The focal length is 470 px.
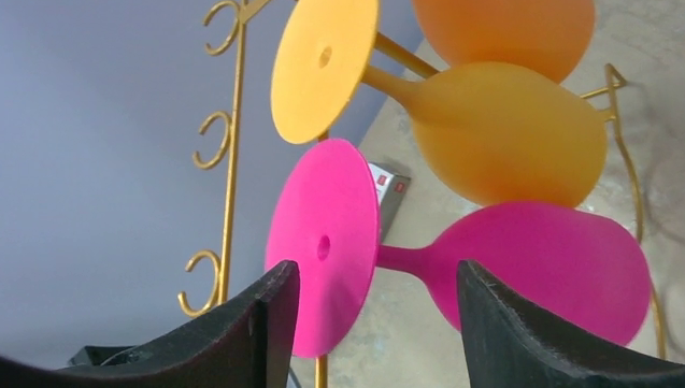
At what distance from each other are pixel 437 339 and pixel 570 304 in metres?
0.341

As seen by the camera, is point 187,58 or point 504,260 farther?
point 187,58

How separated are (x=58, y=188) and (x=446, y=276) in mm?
534

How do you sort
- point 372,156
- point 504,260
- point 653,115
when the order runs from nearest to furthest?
1. point 504,260
2. point 653,115
3. point 372,156

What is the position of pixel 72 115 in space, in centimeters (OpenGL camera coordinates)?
(-29.2, 8.4, -53.6)

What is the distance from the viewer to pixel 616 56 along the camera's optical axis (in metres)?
0.438

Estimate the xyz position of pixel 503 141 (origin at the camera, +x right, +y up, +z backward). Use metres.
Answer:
(0.078, 0.025, -0.220)

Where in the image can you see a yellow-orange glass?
(504, 131)

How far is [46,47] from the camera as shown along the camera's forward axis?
19.45 inches

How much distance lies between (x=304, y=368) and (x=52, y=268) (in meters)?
0.354

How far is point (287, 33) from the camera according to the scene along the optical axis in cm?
21.7

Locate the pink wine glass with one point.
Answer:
(542, 266)

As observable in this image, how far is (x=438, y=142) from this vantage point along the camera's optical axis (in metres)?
0.223

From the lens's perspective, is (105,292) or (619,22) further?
(105,292)

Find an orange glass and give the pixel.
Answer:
[500, 2]

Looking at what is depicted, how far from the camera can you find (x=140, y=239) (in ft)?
2.135

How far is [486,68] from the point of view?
0.230m

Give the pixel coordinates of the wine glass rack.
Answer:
(232,147)

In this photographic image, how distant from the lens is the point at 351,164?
15.5 cm

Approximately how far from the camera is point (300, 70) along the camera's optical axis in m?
0.205

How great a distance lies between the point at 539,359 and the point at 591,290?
154mm
